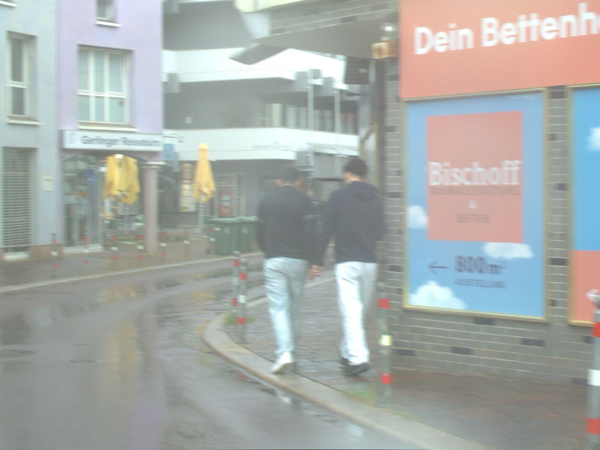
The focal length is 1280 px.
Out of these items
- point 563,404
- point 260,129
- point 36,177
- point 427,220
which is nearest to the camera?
point 563,404

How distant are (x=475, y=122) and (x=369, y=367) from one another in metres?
2.24

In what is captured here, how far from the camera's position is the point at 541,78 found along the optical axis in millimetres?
10118

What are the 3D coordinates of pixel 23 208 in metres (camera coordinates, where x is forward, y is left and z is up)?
(32.31, 6.92, 0.42)

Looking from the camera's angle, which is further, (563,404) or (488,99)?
(488,99)

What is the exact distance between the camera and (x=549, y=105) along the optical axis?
10.1 metres

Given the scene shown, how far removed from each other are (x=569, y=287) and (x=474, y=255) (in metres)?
1.01

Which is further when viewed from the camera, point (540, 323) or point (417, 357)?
point (417, 357)

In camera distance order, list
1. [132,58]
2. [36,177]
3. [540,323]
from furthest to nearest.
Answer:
[132,58], [36,177], [540,323]

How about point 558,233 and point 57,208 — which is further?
point 57,208

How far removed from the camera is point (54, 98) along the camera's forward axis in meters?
33.0

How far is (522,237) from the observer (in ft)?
33.9

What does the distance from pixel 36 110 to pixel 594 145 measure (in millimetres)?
24893

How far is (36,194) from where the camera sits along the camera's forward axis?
3272 centimetres

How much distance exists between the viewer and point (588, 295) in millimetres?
9852

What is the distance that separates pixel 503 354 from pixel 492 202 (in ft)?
4.09

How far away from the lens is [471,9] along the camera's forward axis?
10.7 metres

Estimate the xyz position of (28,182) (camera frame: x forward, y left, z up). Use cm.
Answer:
(3239, 683, 108)

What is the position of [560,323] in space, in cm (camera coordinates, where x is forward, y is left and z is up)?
(1006, -204, -77)

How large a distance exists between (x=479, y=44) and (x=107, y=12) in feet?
84.1

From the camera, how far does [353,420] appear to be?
904cm

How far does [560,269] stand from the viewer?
10052 mm

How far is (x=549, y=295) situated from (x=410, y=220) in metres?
1.63
